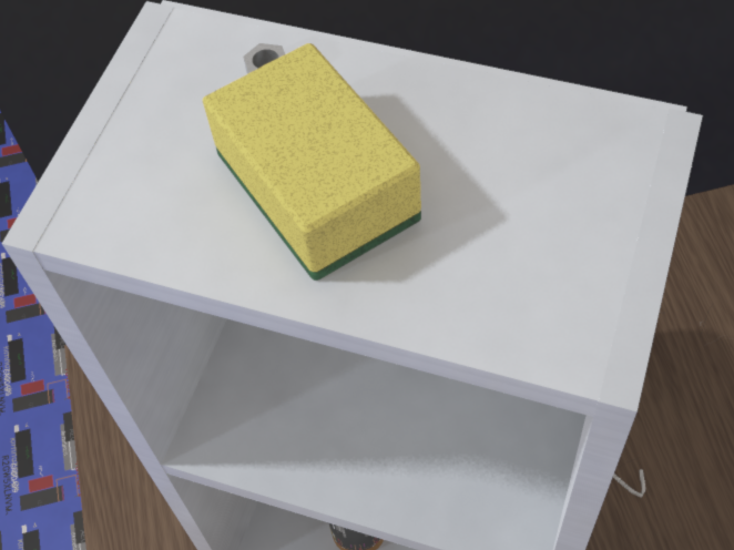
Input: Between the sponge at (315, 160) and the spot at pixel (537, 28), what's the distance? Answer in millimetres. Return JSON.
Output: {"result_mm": 759}
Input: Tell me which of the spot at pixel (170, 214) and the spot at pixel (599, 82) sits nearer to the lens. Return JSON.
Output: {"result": "spot at pixel (170, 214)"}
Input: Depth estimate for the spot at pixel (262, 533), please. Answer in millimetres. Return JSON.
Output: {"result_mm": 901}
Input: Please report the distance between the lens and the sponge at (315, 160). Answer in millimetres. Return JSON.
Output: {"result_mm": 432}
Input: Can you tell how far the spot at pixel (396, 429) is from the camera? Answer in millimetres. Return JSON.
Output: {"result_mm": 676}
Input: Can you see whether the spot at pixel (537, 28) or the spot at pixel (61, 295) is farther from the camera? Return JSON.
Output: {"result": "spot at pixel (537, 28)"}
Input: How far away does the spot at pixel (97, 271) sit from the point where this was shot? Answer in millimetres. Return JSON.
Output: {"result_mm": 460}
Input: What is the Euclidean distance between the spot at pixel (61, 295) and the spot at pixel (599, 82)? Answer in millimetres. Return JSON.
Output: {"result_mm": 873}
